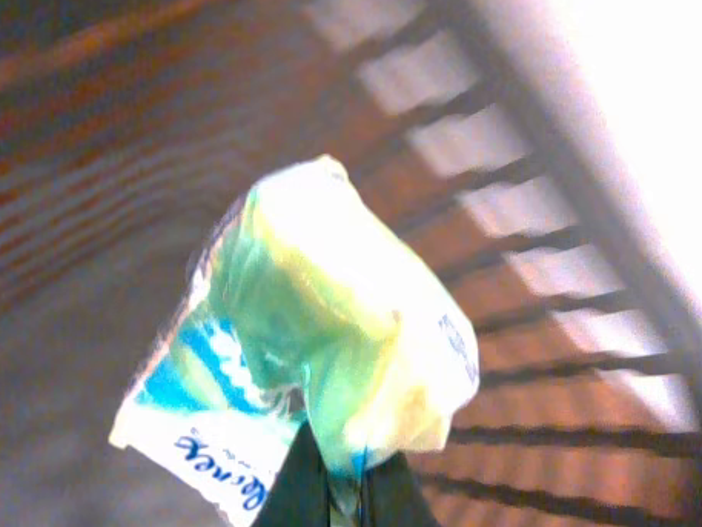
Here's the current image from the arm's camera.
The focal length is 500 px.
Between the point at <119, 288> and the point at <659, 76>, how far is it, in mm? 439 millimeters
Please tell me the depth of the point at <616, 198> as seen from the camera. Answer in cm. 20.2 centimeters
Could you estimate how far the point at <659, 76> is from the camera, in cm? 40.1 centimeters
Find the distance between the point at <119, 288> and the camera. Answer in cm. 31.8 centimeters
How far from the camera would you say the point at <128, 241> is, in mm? 324 millimeters
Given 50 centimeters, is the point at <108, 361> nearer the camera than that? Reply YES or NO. YES
